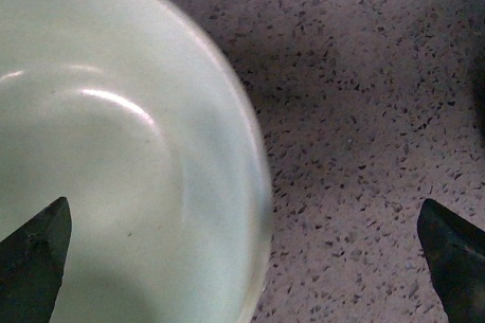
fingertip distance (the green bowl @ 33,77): 0.089 meters
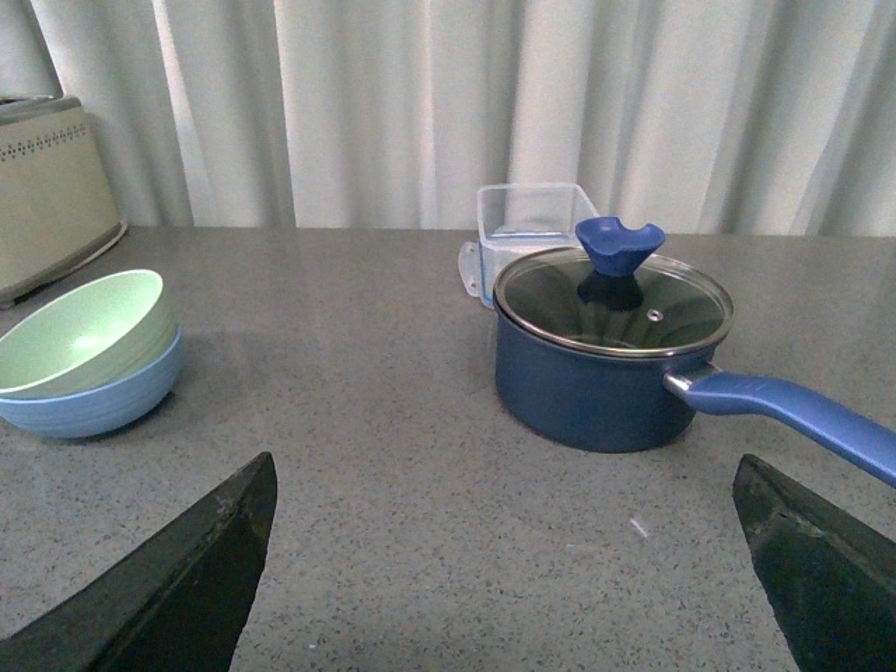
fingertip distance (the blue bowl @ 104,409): 0.368 meters
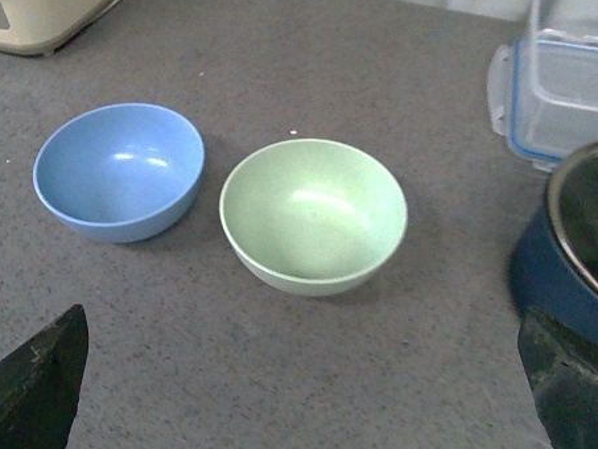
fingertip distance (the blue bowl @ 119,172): 0.387 meters
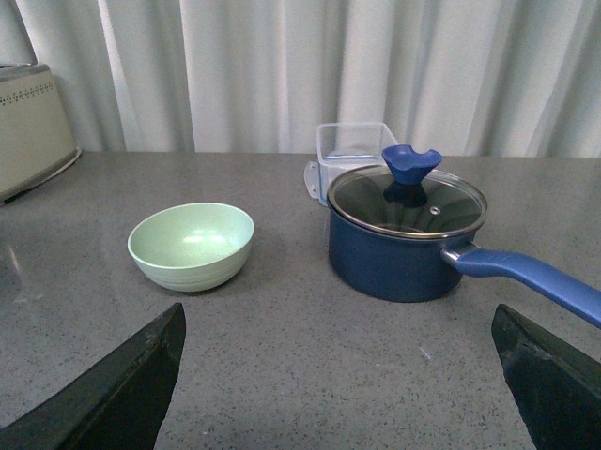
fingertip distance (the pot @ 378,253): 0.272 meters
